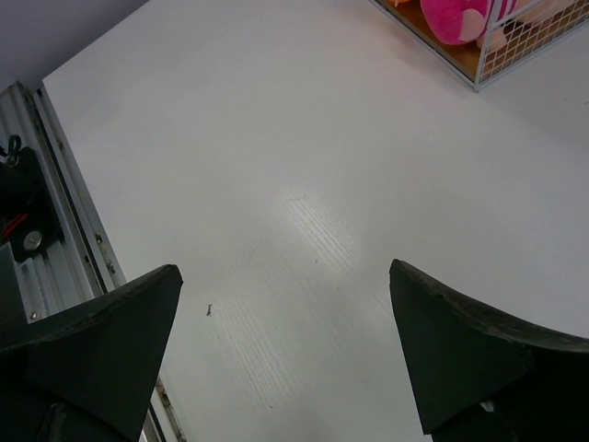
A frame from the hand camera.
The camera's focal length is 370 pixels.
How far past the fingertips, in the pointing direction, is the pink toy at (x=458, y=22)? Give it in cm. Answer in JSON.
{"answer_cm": 29.2}
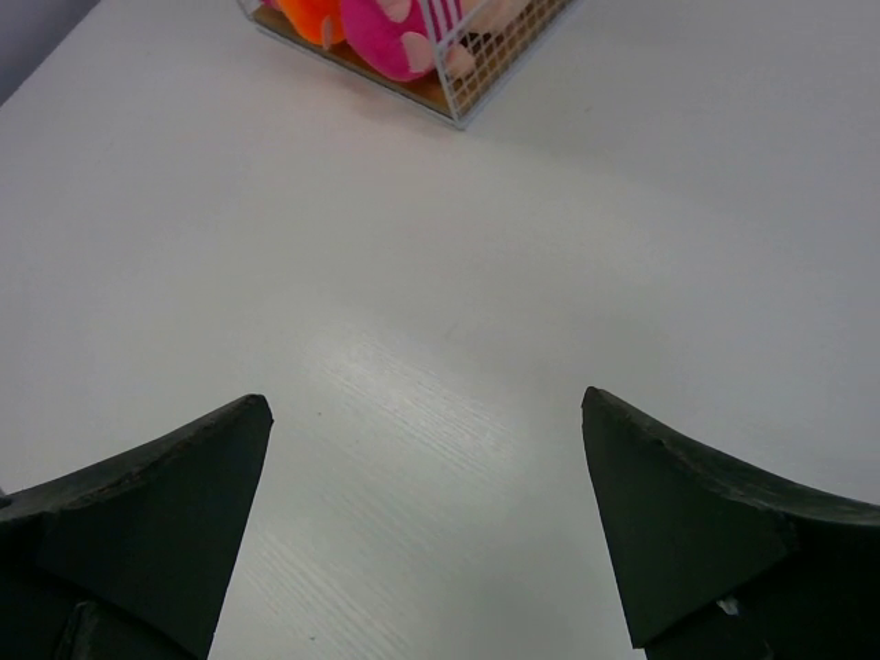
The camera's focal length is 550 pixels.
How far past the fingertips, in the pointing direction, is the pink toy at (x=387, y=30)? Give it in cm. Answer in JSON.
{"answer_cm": 33.7}
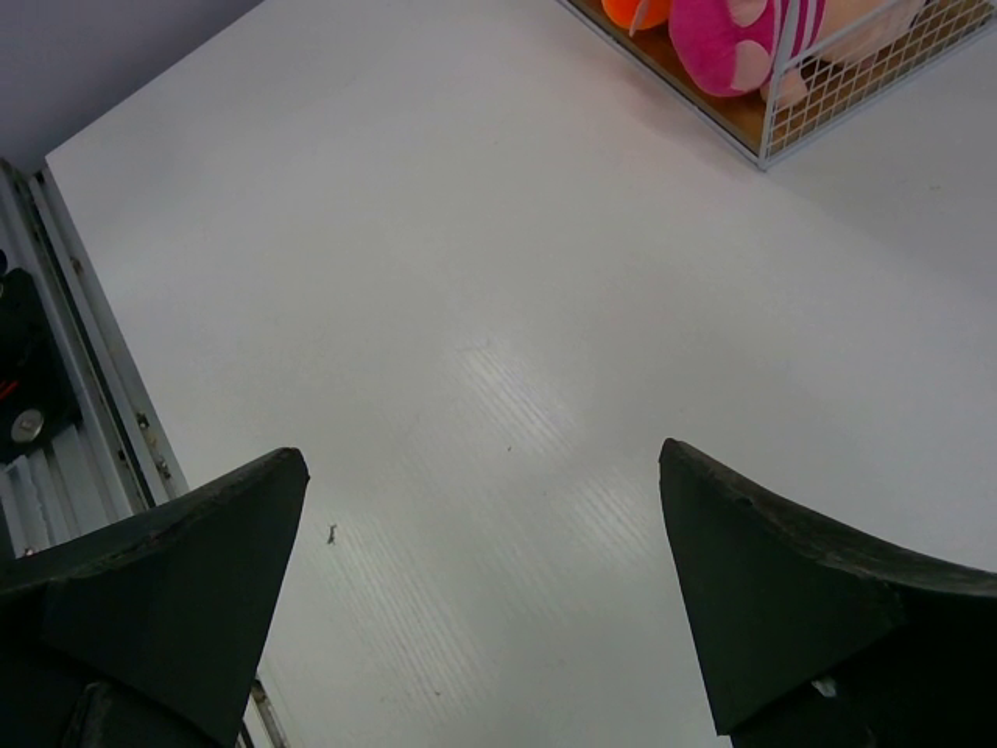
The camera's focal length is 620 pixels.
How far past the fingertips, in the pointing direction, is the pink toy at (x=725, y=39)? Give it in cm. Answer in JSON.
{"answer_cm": 30.7}
